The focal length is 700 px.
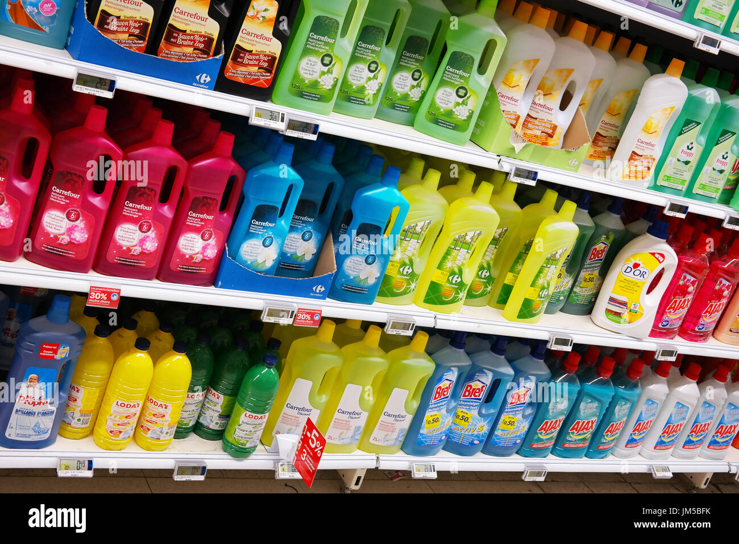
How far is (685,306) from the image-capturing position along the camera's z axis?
2.77m

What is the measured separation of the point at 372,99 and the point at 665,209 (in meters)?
1.13

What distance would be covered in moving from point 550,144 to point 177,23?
1206 millimetres

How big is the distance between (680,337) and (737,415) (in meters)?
0.65

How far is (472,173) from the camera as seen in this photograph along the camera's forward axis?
7.48 feet

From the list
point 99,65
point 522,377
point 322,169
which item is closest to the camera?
point 99,65

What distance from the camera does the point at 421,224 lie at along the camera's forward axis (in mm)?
2186

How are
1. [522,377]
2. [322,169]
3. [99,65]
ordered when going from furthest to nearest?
[522,377], [322,169], [99,65]

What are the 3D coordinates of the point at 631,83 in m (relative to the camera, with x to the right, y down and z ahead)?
(0.90, -0.65, 2.42)

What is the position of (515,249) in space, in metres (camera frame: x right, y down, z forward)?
(0.51, -0.08, 2.46)

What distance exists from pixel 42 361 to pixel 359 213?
960 millimetres

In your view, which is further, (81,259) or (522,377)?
(522,377)

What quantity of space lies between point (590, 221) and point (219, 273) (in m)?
1.39

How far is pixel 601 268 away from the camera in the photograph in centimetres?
271

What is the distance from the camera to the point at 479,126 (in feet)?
7.37

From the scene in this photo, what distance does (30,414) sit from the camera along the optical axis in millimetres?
1935

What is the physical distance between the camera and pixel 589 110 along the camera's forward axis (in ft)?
8.04

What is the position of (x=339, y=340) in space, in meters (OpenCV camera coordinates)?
(-0.11, 0.24, 2.44)

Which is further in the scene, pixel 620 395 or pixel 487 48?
pixel 620 395

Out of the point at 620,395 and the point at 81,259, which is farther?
the point at 620,395

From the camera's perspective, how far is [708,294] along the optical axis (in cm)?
280

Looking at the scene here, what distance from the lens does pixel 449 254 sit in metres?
2.27

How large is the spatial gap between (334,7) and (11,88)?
87 centimetres
